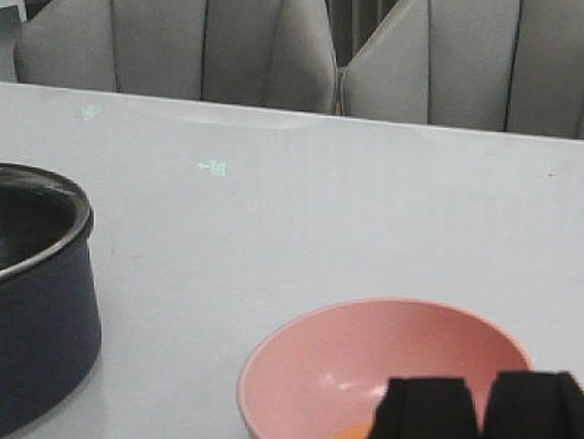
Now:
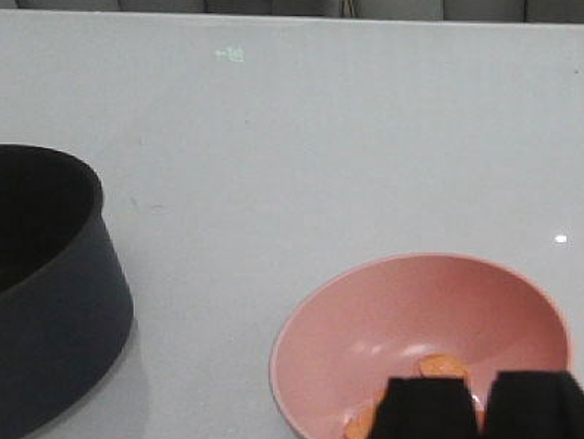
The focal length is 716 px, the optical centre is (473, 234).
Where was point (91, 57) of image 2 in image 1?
[88, 127]
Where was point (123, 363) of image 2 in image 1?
[85, 390]
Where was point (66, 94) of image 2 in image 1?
[59, 155]
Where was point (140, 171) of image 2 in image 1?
[123, 224]
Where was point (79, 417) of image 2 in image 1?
[33, 437]
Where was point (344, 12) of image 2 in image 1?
[334, 115]
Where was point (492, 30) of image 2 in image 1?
[474, 135]
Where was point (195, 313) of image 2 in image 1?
[164, 351]
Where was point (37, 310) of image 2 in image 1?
[14, 313]
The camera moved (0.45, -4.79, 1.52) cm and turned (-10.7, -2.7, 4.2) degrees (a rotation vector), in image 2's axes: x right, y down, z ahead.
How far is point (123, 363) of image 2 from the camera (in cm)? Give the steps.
Match in image 1: (85, 390)
Lens distortion: small
Corrected for the turn = (85, 390) rotated by (10.7, 2.7, -4.2) degrees = (144, 277)
Shift in y = 277 - 363 = -86 px
Pixels from centre = 277 - 234 = 43 px
Depth = (focal length * move down - pixels from centre * move ahead) / shift = (716 * (-4.79) - 43 * 1.52) / (-86) = (-3429.64 - 65.36) / (-86) = -3495 / (-86) = 40.6 cm
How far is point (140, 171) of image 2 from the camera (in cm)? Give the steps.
Match in image 1: (123, 224)
Lens distortion: small
Corrected for the turn = (123, 224) rotated by (10.7, 2.7, -4.2) degrees = (154, 115)
Shift in y = 115 - 171 = -56 px
Pixels from centre = 115 - 234 = -119 px
Depth = (focal length * move down - pixels from centre * move ahead) / shift = (716 * (-4.79) - (-119) * 1.52) / (-56) = (-3429.64 - (-180.88)) / (-56) = -3248.76 / (-56) = 58.0 cm
